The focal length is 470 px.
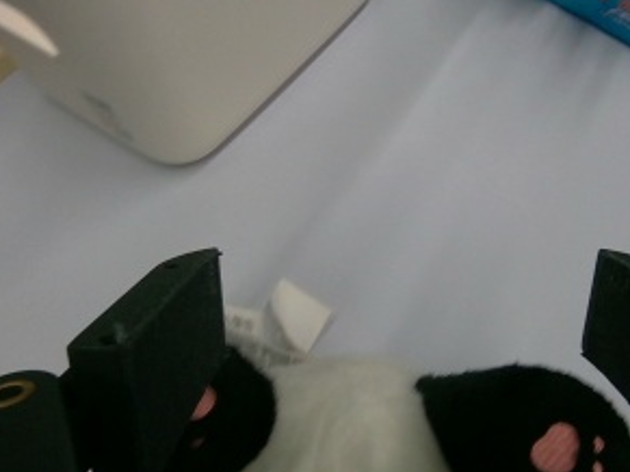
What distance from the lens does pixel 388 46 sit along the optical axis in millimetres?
361

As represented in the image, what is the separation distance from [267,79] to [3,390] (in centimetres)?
28.7

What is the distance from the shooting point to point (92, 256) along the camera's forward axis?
299mm

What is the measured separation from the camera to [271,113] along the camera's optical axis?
34.0cm

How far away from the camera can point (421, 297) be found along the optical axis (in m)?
0.263

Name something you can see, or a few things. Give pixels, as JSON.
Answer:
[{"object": "panda plush", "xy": [382, 438]}]

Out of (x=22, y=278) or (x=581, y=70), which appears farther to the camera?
(x=581, y=70)

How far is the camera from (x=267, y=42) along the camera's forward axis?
30.3 centimetres

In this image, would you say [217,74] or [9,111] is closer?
[217,74]

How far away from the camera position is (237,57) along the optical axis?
28.8cm

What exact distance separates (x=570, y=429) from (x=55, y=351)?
261 mm

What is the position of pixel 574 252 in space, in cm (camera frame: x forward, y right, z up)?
(26.5, 15.5, -1.0)

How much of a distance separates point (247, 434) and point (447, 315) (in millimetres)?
151

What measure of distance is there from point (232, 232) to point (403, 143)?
0.127 meters

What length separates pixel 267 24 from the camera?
295 millimetres

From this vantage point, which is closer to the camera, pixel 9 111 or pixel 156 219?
pixel 156 219

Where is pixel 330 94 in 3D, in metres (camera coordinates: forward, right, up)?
(0.343, 0.012, 0.103)

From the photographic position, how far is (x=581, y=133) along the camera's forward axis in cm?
30.4
